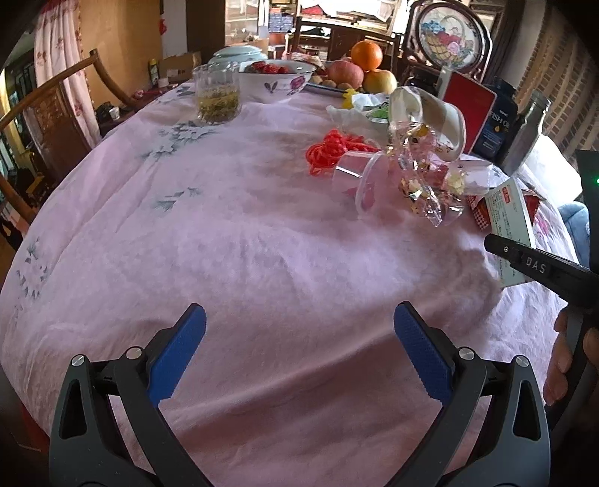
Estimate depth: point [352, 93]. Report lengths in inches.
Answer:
~11.7 inches
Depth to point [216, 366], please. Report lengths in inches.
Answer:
~4.6 inches
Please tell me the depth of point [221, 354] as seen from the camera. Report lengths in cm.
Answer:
~12.2 centimetres
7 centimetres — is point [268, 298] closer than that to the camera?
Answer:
no
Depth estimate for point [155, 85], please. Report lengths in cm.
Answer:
~148.1 centimetres
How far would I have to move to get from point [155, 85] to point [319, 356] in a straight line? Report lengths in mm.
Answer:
~2459 millimetres
